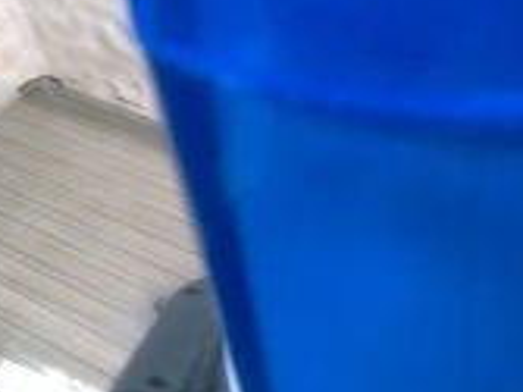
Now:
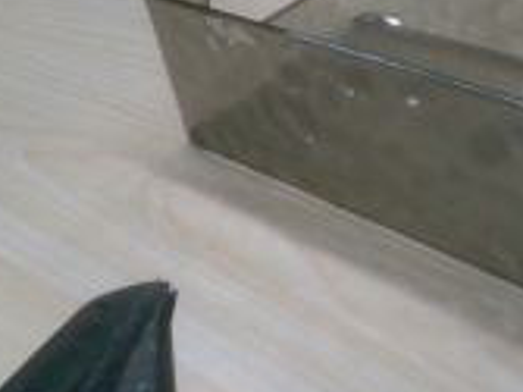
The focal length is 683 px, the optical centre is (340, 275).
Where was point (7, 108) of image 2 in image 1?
out of view
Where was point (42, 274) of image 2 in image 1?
out of view
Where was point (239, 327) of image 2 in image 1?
out of view
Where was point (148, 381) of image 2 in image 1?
on the gripper
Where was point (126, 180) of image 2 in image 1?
out of view
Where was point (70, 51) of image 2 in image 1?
out of view
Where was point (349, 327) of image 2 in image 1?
out of view
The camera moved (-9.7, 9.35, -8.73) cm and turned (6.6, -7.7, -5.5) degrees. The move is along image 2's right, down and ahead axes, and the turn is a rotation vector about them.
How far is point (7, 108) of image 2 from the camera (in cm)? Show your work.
Match in image 1: out of view, so can't triangulate
Estimated depth ≈ 37.5 cm
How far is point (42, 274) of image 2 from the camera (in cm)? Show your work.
Match in image 1: out of view, so can't triangulate
Estimated depth ≈ 27.9 cm
